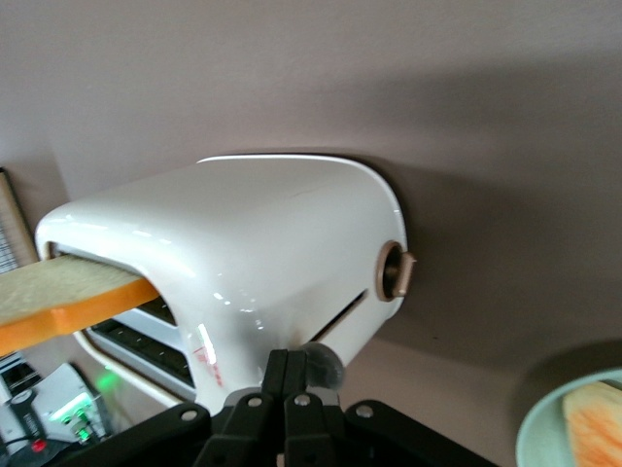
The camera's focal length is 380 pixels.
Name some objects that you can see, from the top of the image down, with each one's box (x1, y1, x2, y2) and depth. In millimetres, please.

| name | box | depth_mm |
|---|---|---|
| white toaster | [36, 155, 414, 413] | 166 |
| bread slice | [0, 255, 158, 355] | 178 |
| light green plate | [516, 370, 622, 467] | 255 |
| bread slice | [563, 382, 622, 467] | 208 |

